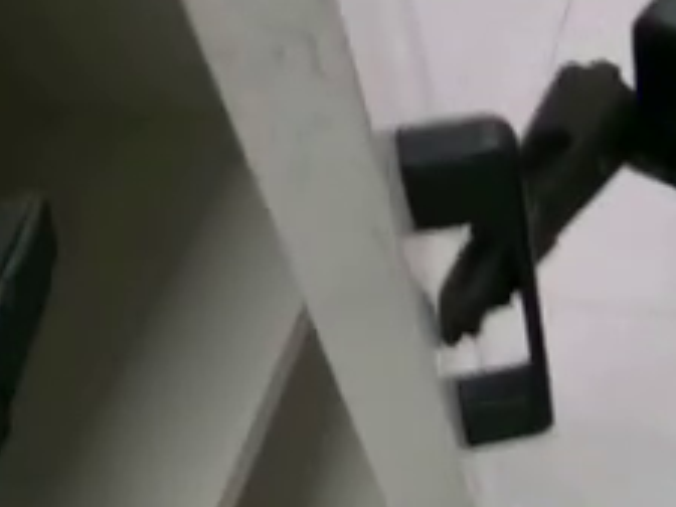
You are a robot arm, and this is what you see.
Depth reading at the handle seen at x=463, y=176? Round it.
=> 19 cm
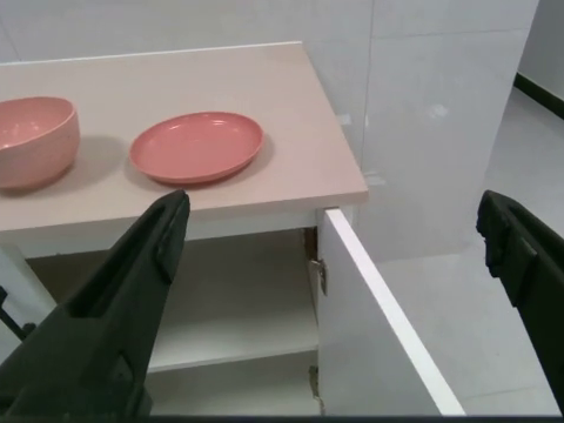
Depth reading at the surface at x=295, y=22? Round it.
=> 88 cm
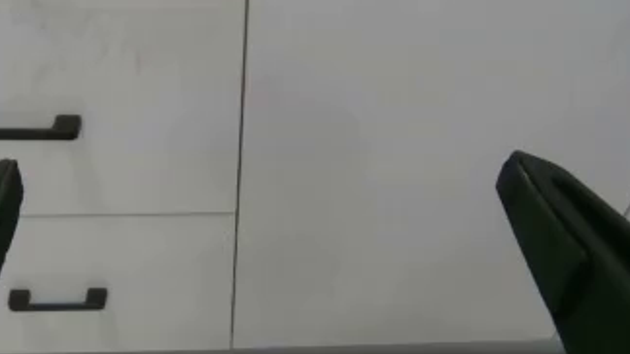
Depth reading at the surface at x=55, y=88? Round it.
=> 49 cm
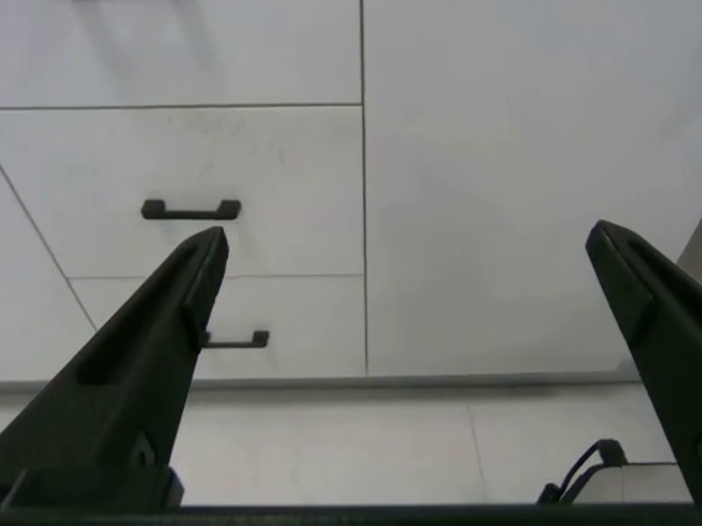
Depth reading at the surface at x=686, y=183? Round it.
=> 51 cm
